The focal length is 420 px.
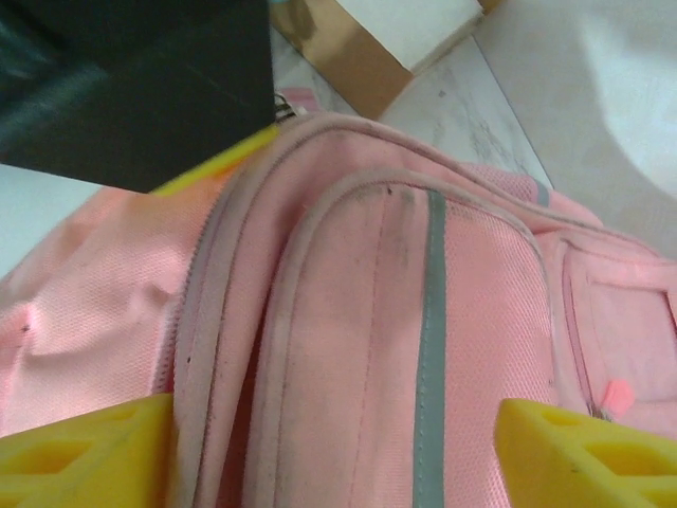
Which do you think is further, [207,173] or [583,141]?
[583,141]

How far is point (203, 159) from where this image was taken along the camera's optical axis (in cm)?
9.7

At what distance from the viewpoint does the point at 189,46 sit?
6.8 cm

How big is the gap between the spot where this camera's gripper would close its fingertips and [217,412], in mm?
28

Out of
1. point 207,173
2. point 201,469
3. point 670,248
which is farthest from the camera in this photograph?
point 670,248

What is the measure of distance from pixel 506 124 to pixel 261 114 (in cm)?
39.1

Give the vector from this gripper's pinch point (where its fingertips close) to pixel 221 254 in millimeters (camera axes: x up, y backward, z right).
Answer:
(37, 6, -25)

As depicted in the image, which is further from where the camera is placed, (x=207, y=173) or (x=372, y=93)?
(x=372, y=93)

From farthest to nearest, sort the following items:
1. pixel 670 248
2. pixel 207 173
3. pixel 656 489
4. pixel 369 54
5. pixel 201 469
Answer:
pixel 670 248, pixel 369 54, pixel 207 173, pixel 201 469, pixel 656 489

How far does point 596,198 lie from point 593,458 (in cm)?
39.1

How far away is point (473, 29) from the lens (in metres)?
0.433

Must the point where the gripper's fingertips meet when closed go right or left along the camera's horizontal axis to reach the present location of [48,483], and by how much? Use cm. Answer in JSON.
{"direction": "left", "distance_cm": 4.2}

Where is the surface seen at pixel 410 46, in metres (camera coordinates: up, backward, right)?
(0.174, -0.340, 0.060)

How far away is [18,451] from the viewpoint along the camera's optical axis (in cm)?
6.7

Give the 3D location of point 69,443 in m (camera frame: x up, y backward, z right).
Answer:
(-0.032, -0.071, -0.046)

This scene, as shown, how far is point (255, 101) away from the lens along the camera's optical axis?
0.086 m

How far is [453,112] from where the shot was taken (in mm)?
386

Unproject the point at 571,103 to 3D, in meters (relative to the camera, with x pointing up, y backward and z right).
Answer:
(0.143, -0.383, 0.217)

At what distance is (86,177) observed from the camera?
3.35 inches

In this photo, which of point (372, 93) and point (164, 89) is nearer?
point (164, 89)

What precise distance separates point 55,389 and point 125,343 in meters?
0.029

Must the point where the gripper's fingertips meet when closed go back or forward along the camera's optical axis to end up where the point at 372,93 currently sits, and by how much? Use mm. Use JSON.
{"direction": "forward", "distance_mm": 218}

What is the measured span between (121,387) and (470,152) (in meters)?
0.350

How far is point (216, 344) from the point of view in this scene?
0.082 meters

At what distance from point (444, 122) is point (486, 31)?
14.1 cm

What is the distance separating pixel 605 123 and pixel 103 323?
0.415 metres

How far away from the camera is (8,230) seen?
201 mm
